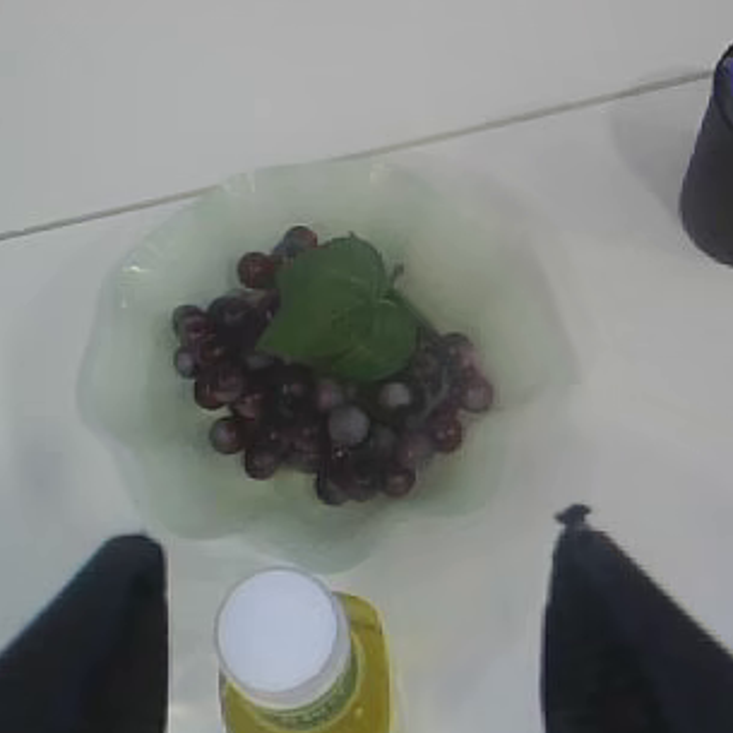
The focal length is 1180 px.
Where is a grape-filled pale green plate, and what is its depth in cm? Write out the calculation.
Pixel: (467, 260)
Edges: (268, 170), (367, 537)
Size in the image = sqrt((367 - 268)**2 + (537 - 170)**2) = 380 px
Actual size ~ 19.9 cm
Depth = focal length * actual size / size in the image = 1180 * 19.9 / 380 = 61.8 cm
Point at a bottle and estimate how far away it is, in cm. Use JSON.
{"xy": [308, 705], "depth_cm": 35.9}
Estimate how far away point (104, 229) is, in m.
0.674
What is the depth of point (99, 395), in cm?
58.7
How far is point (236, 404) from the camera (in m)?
0.560
